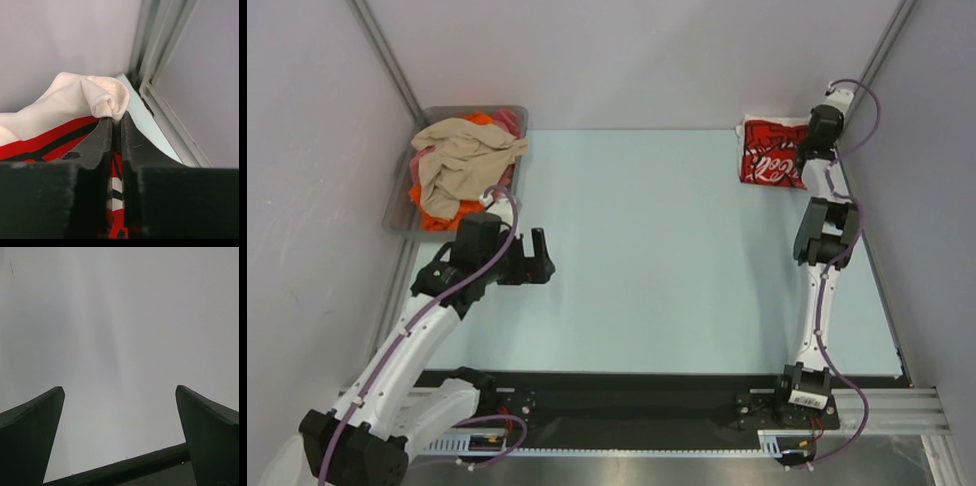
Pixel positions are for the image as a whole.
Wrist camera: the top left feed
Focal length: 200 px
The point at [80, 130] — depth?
17.0 cm.

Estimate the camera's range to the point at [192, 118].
21.7 cm.

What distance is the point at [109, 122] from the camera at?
12.1 cm.

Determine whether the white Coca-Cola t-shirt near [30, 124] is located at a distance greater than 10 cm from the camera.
Yep.

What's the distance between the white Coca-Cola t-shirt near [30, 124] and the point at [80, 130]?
4.5 cm.

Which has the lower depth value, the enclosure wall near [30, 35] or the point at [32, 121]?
The enclosure wall near [30, 35].

